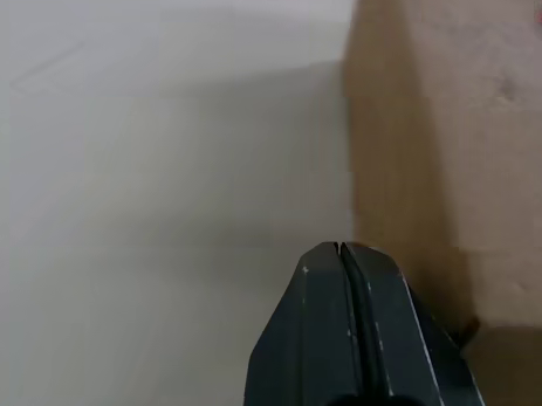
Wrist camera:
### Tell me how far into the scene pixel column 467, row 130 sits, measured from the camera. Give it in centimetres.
8.2 cm

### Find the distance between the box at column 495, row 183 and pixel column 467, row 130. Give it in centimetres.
1.3 cm

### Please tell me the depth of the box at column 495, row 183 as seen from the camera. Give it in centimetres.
7.4 cm

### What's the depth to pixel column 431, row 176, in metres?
0.078 m

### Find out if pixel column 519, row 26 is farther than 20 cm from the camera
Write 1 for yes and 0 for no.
0

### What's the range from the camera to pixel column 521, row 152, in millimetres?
79 mm

